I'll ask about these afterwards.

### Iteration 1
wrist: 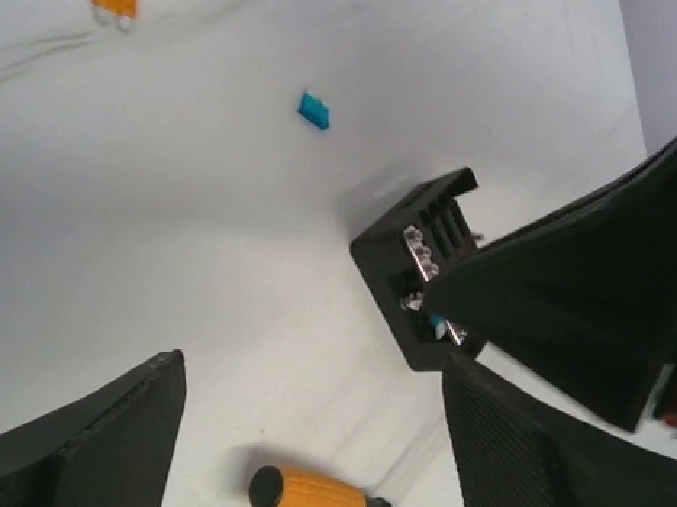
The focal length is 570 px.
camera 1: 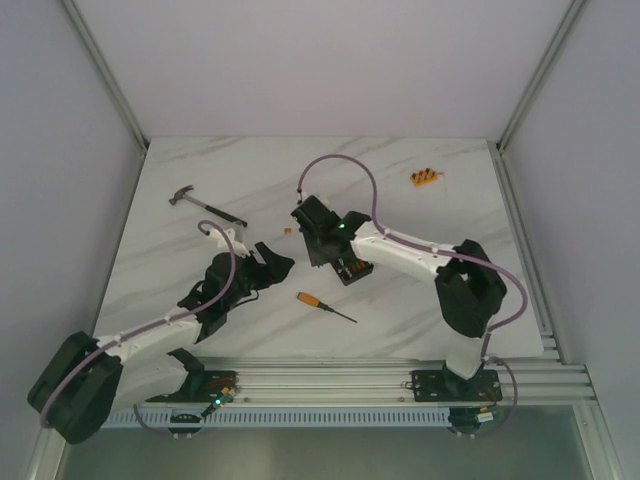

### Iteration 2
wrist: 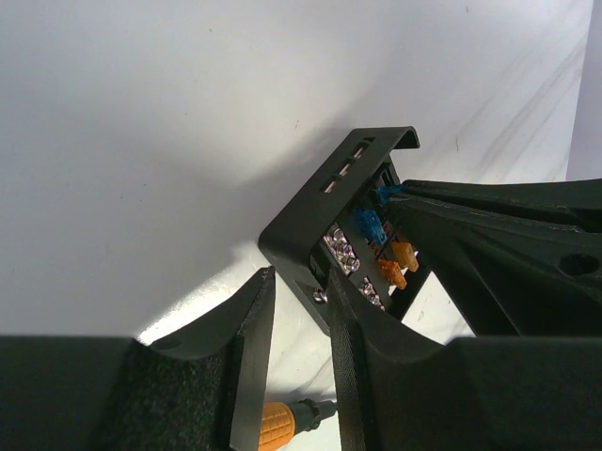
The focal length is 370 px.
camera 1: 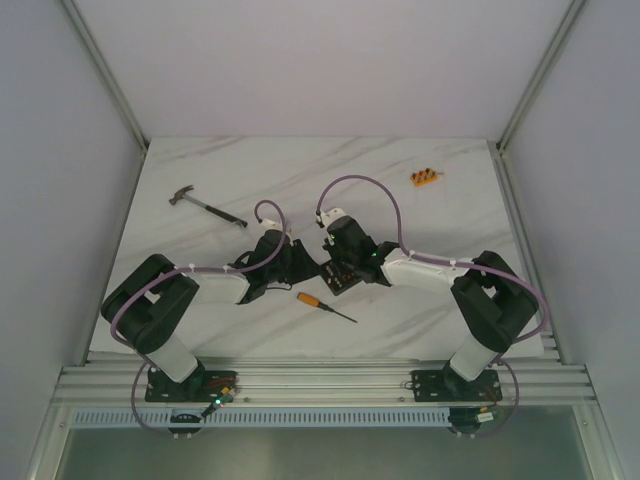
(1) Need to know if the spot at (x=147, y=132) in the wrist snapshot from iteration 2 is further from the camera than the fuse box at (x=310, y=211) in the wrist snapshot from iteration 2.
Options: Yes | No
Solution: No
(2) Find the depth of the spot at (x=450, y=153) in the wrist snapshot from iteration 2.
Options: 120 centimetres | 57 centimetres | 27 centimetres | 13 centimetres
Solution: 27 centimetres
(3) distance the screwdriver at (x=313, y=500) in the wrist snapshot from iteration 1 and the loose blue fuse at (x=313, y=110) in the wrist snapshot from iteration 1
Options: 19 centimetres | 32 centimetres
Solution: 19 centimetres
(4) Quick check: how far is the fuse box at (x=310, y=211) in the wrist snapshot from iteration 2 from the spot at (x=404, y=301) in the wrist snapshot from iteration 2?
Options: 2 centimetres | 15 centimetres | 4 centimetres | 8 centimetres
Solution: 8 centimetres
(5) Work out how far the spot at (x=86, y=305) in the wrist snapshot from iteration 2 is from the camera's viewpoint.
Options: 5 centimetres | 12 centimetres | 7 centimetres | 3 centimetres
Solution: 12 centimetres
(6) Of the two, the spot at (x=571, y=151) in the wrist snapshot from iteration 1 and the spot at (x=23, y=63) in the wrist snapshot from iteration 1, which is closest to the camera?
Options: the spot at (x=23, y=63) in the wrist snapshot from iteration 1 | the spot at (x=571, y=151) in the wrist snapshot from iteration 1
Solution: the spot at (x=23, y=63) in the wrist snapshot from iteration 1
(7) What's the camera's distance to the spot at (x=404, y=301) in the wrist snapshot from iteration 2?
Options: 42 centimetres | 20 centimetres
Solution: 20 centimetres
